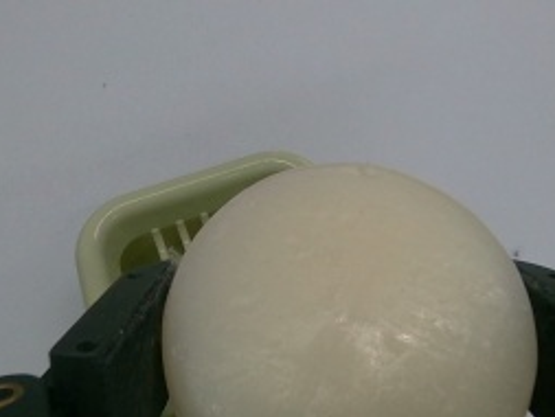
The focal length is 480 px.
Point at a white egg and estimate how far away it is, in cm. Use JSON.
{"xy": [349, 334], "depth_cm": 7.2}
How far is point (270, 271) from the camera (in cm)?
7.7
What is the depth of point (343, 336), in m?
0.072
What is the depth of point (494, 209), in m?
0.195
